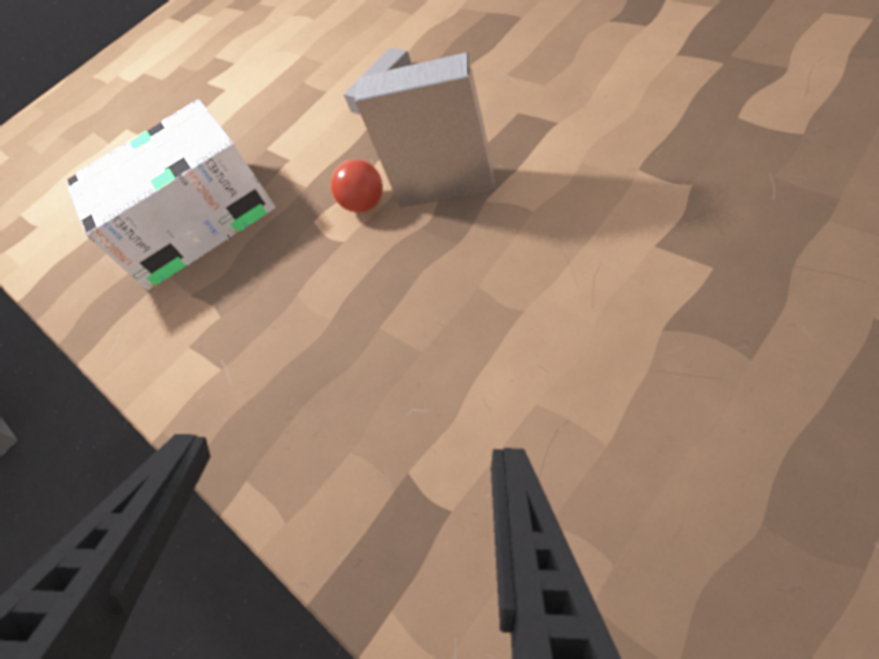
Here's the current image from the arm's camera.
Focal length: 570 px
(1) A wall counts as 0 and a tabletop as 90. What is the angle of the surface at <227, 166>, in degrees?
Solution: 0 degrees
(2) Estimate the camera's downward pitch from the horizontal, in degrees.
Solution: 54 degrees
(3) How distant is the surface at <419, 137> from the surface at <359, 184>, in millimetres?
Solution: 60 mm
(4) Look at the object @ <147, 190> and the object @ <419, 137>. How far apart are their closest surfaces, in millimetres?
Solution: 110 mm
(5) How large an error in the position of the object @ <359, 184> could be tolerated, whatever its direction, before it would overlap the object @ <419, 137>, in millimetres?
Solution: 9 mm
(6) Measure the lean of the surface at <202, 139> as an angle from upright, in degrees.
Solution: 90 degrees
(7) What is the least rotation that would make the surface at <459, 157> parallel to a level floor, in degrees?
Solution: 90 degrees
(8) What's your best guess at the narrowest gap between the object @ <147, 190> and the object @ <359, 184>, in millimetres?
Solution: 63 mm
